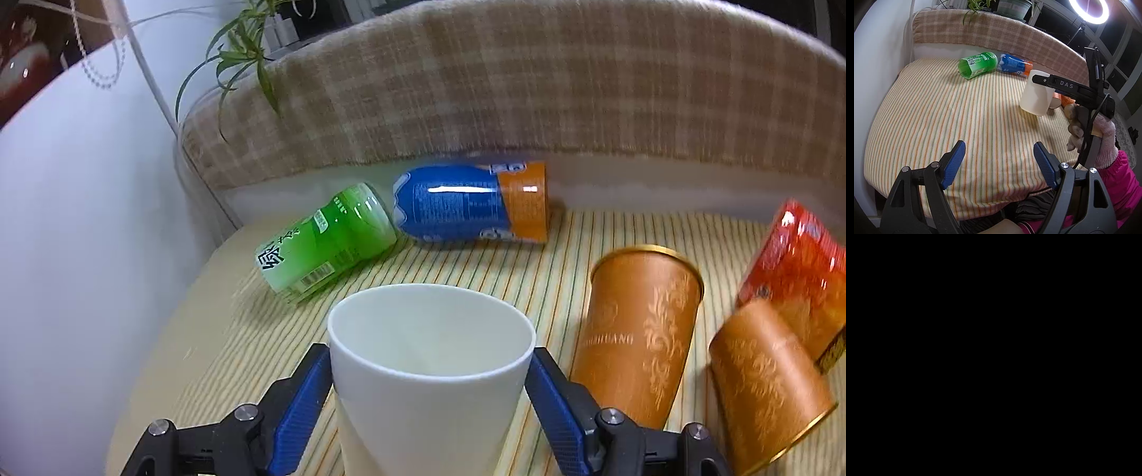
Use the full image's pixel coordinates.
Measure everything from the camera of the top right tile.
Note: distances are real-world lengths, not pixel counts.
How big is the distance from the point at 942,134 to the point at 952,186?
0.306 ft

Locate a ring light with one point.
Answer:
(1087, 10)

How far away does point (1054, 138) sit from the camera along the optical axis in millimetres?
248

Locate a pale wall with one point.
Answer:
(880, 53)

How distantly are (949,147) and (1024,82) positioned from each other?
31.5 cm

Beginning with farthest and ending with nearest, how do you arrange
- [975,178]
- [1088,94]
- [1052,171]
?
1. [975,178]
2. [1088,94]
3. [1052,171]

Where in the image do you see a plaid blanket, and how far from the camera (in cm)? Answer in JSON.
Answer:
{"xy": [979, 34], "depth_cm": 30.1}

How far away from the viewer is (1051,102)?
0.30 metres

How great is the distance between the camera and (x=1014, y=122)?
0.25 metres

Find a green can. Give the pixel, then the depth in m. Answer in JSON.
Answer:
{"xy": [978, 65], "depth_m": 0.277}

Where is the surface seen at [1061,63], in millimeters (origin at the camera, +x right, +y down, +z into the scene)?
(278, -219, 385)

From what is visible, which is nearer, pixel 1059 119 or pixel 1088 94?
pixel 1088 94

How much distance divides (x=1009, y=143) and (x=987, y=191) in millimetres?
101

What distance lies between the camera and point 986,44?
33.2 cm

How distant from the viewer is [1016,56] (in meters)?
0.37

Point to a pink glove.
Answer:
(1104,136)

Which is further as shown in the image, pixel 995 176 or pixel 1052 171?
pixel 995 176

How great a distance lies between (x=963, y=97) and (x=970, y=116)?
0.180ft

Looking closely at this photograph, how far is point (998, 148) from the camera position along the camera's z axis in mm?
197

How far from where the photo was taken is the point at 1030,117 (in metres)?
0.27

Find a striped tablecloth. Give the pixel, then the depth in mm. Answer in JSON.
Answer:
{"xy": [940, 115], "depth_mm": 201}

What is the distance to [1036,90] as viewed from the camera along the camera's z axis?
0.707 ft

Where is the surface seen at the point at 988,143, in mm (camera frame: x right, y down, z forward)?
(-15, 53, 199)
